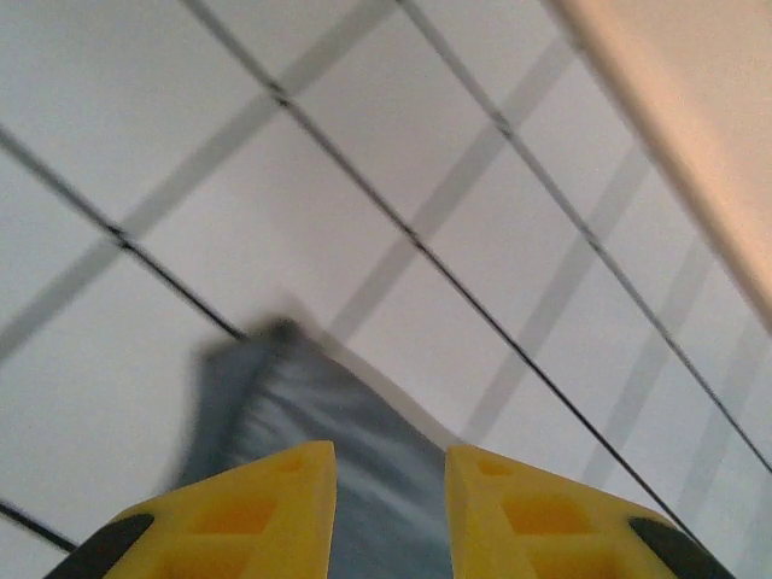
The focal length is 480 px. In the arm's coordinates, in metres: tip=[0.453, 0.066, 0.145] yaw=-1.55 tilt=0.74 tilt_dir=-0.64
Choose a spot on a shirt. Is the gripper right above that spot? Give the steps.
Shirt: at (351, 416)
Going straight down, the gripper lands at: (243, 396)
Gap right in the picture ≈ 0.053 m
Gap up in the picture ≈ -0.013 m
Picture right, in the arm's axes = (cos(yaw), sin(yaw)) = (cos(-1.55), sin(-1.55)) = (0.021, -1.000)
Picture up, in the arm's axes = (-sin(yaw), cos(yaw)) = (1.000, 0.021)
Move = gap right * picture right + gap up * picture up = 0.053 * (0.021, -1.000) + (-0.013) * (1.000, 0.021) = (-0.012, -0.053) m
Target = tip + move = (0.453, 0.066) + (-0.012, -0.053) = (0.441, 0.013) m
Length of the move = sqrt((-0.012)^2 + (-0.053)^2) = 0.054 m
Lined up (within 0.02 m)? 0.054 >= 0.02, so no
